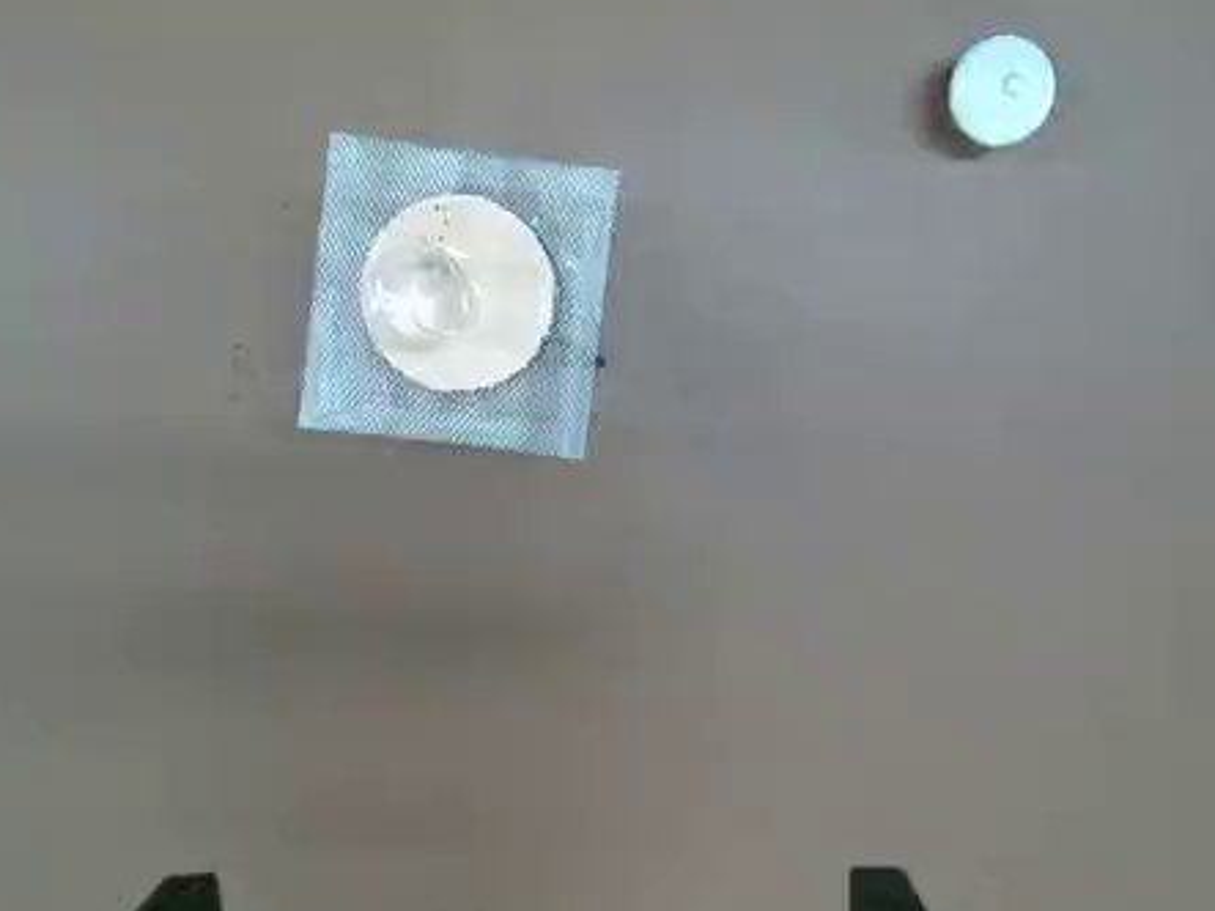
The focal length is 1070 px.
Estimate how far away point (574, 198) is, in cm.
45.0
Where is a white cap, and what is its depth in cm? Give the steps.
Location: (1005, 80)
Edge pixels: (1002, 37), (1002, 146)
Apparent size = 146 − 37 = 109 px
Physical size ≈ 5.2 cm
Distance from the camera = focal length × physical size ÷ apparent size = 1070 × 5.2 ÷ 109 = 51.0 cm
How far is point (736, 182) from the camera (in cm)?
56.9
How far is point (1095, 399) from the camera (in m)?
0.58
